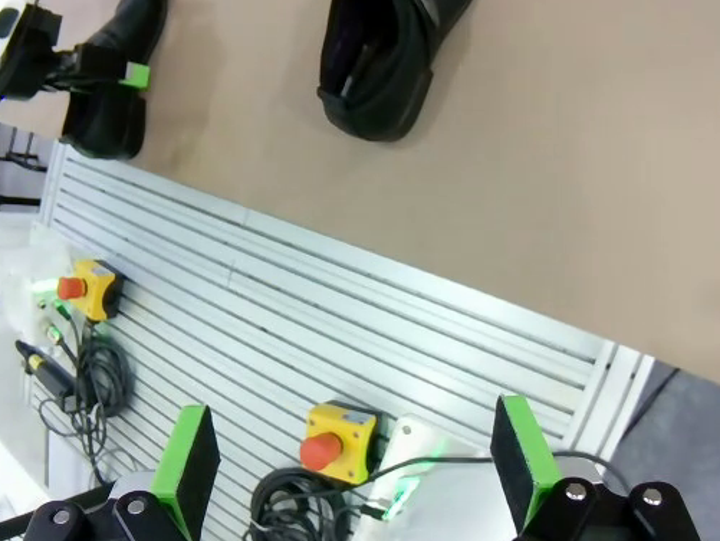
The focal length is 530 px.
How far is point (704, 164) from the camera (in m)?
0.335
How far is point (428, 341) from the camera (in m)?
0.585
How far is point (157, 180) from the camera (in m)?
0.778
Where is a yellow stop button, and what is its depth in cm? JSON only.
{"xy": [329, 442], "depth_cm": 55.8}
